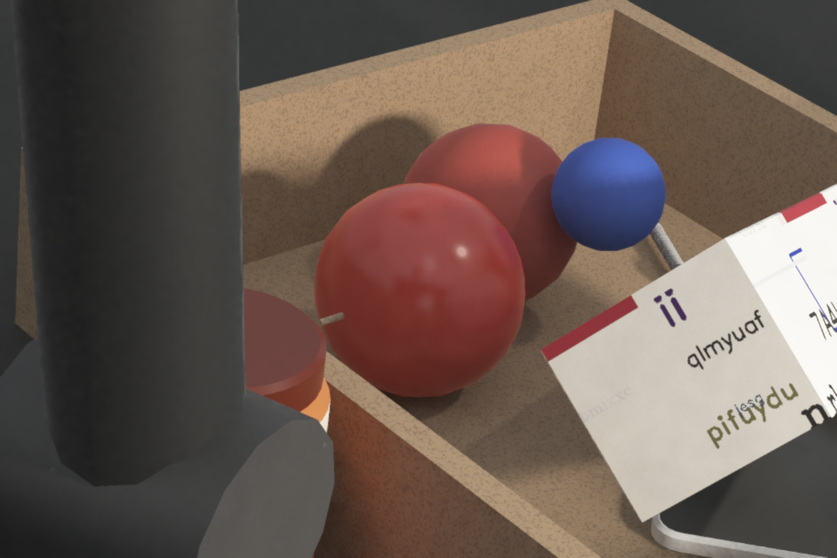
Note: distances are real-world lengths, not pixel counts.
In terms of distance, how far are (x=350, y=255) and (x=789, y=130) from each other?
218 millimetres

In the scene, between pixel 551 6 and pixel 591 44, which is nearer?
pixel 591 44

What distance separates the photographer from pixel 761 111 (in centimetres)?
107.5

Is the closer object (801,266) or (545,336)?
(801,266)

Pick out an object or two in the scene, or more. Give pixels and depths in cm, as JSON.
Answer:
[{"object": "box", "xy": [711, 358], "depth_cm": 83.5}]

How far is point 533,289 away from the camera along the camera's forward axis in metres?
1.018

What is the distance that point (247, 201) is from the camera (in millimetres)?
1036

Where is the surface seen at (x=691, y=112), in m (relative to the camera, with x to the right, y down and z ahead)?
(0.114, -0.069, 1.107)

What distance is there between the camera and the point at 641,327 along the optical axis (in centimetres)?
84.3

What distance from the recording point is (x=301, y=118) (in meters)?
1.034

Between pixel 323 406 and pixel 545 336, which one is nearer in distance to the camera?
pixel 323 406

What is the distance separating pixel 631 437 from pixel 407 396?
0.448 feet

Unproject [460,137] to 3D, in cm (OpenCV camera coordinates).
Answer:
(1.6, -5.4, 101.5)

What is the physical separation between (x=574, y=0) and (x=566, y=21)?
0.209 metres

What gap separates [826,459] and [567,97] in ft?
0.793

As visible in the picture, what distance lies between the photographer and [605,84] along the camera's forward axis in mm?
1144

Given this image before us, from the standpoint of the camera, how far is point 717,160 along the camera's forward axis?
3.617ft

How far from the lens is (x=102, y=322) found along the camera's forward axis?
1.798ft
